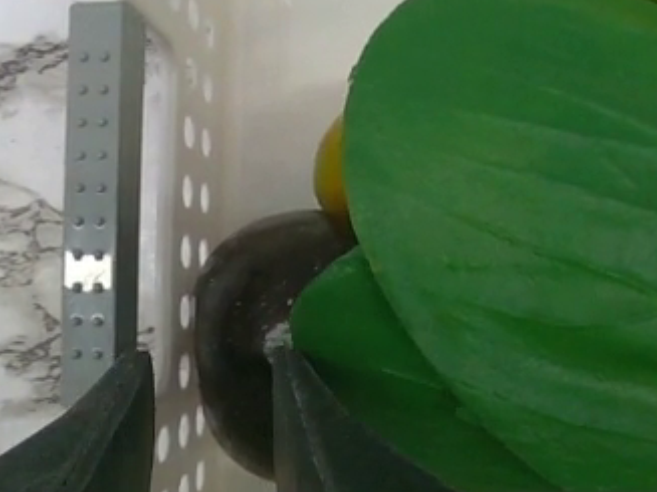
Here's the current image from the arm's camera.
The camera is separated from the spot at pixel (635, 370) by 12cm.
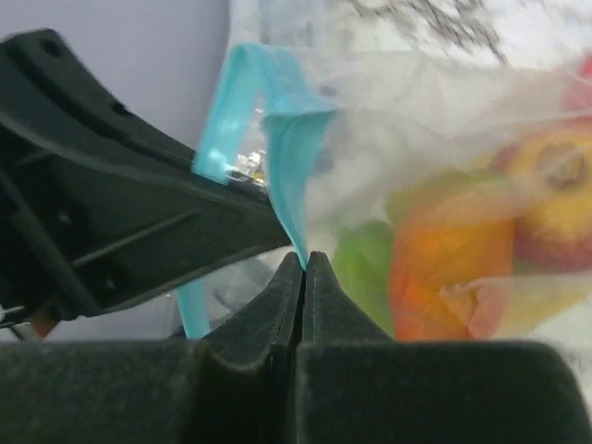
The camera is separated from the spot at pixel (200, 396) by 4cm.
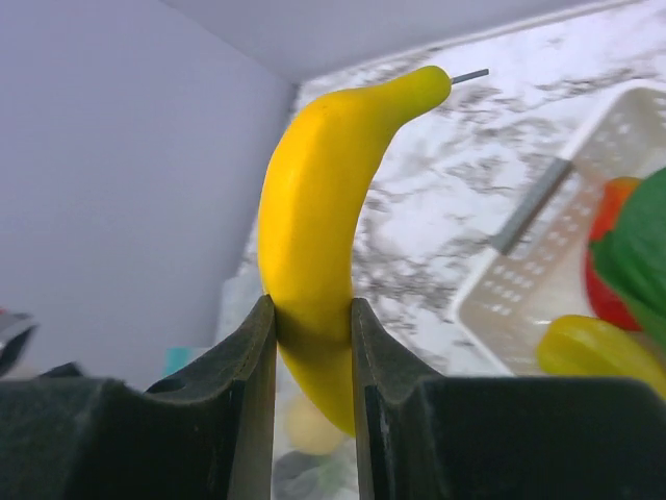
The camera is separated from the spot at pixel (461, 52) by 50cm.
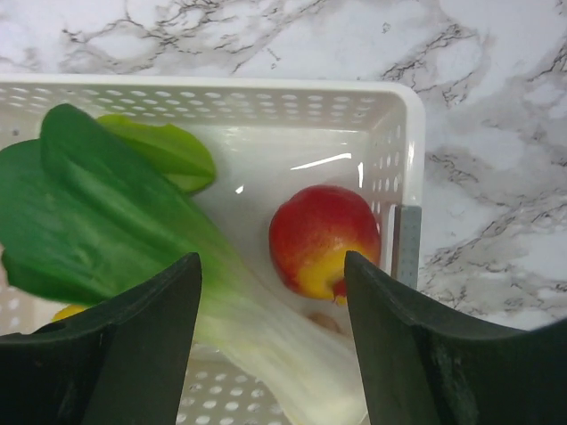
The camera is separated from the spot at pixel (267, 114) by 24cm.
